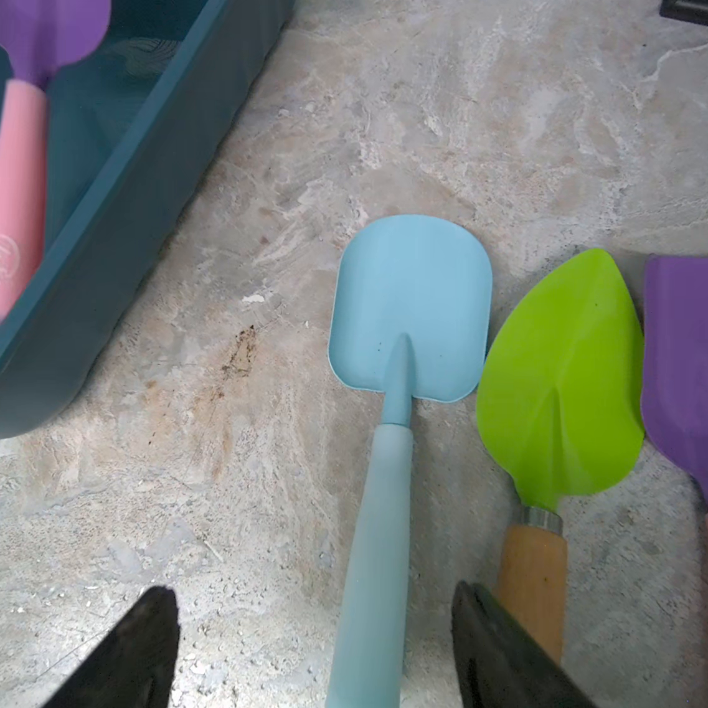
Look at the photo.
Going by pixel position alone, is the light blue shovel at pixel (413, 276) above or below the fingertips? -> above
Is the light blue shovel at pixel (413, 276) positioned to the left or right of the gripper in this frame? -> right
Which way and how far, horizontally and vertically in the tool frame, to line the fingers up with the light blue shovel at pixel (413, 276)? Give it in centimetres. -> right: 5.3 centimetres and up: 3.4 centimetres
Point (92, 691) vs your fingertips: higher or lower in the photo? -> lower
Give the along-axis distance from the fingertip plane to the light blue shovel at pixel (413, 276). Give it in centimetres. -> 14.3 centimetres
